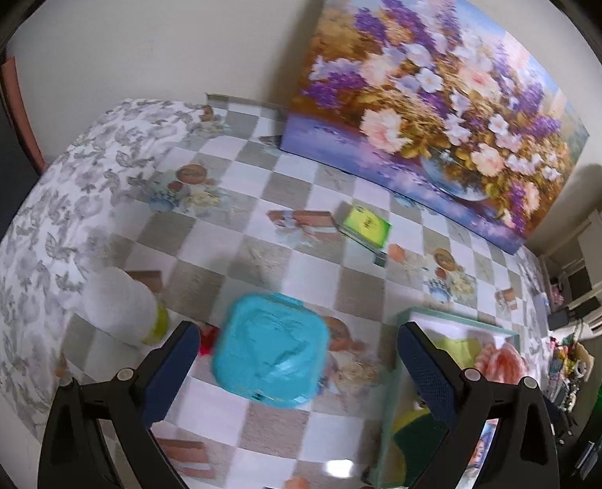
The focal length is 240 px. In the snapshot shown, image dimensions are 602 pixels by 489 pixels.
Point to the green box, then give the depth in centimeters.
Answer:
(365, 225), 32.0 centimeters

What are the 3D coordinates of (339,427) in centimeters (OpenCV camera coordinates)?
(4.4, 20.2, 20.8)

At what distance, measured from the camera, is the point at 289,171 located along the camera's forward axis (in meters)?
0.374

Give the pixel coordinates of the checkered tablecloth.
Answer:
(227,151)

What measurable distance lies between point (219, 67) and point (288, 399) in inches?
21.60

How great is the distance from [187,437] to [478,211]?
58.5 cm

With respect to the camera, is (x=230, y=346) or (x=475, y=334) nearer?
(x=230, y=346)

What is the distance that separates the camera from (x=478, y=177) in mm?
342

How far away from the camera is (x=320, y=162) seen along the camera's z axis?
1.302ft

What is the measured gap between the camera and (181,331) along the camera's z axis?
0.297 feet

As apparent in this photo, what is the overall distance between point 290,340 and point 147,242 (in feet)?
0.742

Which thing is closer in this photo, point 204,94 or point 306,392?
point 306,392

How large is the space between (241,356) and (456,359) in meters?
0.301

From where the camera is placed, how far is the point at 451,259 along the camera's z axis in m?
0.360

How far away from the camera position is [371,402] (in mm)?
228

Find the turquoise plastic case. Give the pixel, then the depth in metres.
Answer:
[270,349], 0.161 metres

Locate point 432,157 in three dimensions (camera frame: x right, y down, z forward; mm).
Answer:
(221, -149, 346)

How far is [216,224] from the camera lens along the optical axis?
30.0cm

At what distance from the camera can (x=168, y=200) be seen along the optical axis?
0.991ft

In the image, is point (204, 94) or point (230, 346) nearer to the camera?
point (230, 346)
